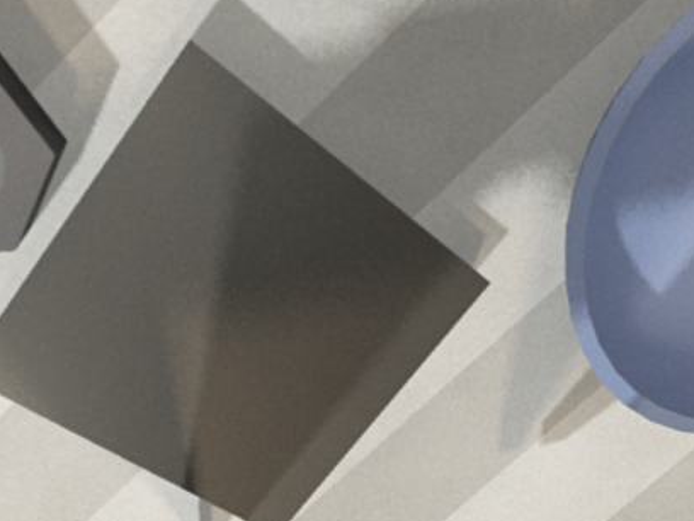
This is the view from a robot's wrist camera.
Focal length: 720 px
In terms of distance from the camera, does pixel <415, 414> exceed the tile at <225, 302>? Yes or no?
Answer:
Yes.
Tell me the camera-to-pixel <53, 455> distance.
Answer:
0.125m.
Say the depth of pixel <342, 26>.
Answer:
Close to 0.115m.
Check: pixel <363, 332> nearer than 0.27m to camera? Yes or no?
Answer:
Yes.
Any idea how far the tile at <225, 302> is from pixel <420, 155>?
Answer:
They're about 0.041m apart.
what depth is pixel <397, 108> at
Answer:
I'd say 0.121m.
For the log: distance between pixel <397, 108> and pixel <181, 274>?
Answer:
Just about 0.044m.
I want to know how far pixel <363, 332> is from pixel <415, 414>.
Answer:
They're about 0.027m apart.
